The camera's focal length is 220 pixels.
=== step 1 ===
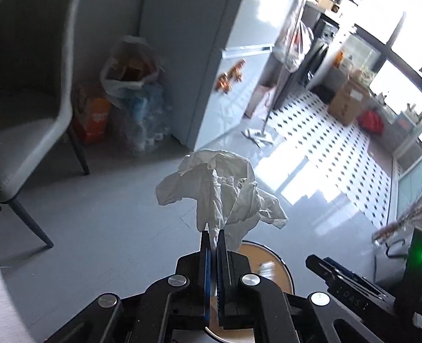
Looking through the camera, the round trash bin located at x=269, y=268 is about 49 centimetres away.
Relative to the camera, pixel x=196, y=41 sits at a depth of 79 centimetres.
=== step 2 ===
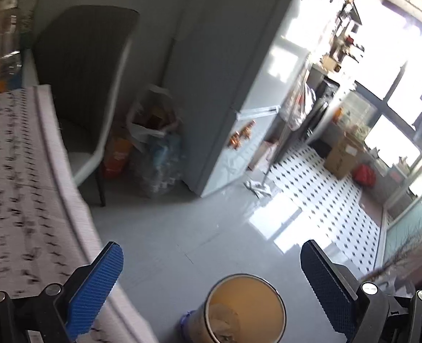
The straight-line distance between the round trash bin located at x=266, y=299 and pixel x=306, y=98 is 132 centimetres.
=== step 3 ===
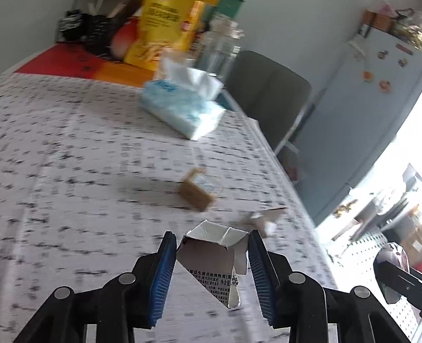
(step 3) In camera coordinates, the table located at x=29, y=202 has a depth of 18 centimetres.
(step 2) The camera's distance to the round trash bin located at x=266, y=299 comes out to 57 centimetres.
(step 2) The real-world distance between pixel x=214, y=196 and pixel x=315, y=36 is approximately 112 centimetres.
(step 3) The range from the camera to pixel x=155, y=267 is 8 centimetres.
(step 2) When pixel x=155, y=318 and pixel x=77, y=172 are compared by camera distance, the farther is pixel x=155, y=318.
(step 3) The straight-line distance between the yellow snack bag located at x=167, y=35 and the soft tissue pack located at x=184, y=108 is 35 centimetres.
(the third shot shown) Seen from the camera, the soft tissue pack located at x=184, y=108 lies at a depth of 38 centimetres.
